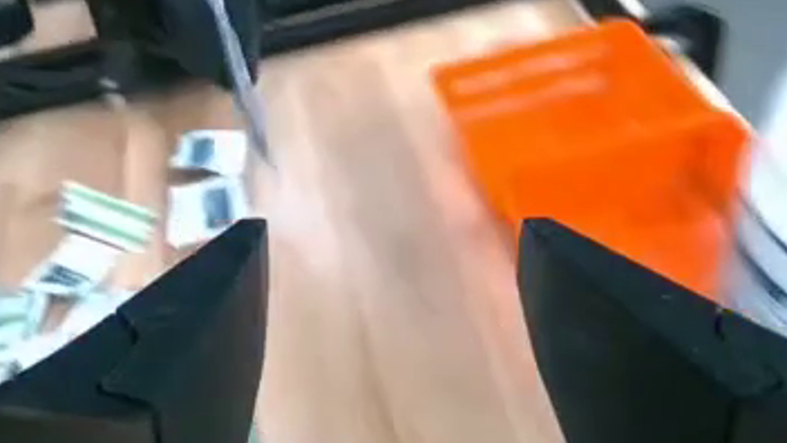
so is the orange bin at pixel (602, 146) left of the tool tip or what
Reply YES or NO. NO
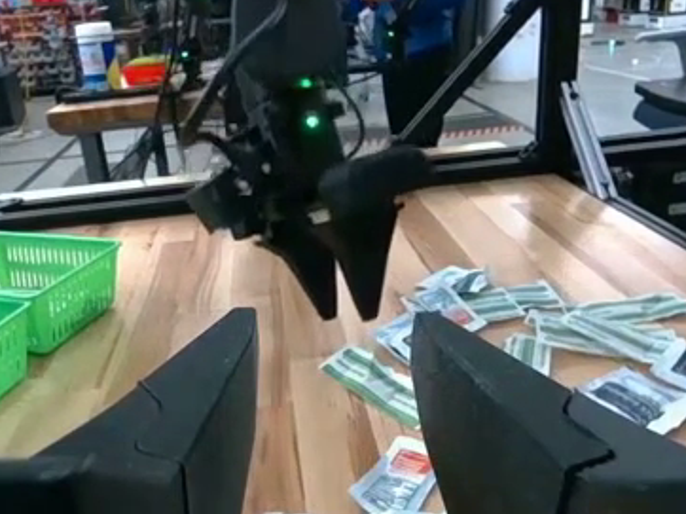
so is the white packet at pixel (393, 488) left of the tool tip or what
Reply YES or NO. NO
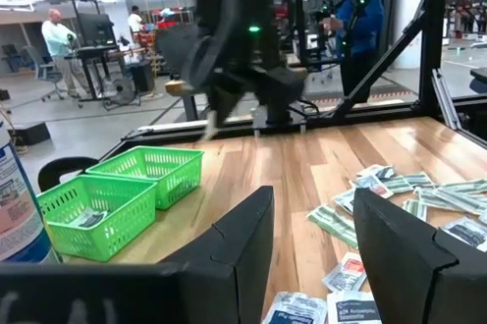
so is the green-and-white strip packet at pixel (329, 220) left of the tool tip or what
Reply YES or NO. NO
